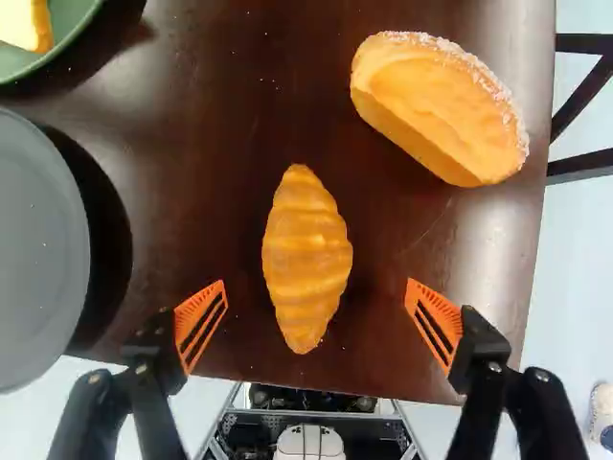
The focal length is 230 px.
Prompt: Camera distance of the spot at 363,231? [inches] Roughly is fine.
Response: about 8 in

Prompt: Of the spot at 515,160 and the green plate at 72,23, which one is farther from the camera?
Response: the green plate at 72,23

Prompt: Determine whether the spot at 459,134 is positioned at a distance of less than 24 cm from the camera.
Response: yes

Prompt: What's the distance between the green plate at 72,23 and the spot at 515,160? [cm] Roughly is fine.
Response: about 37 cm

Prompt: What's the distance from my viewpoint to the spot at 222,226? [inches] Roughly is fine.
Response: about 8 in

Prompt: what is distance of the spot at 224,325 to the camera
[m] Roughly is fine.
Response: about 0.20 m

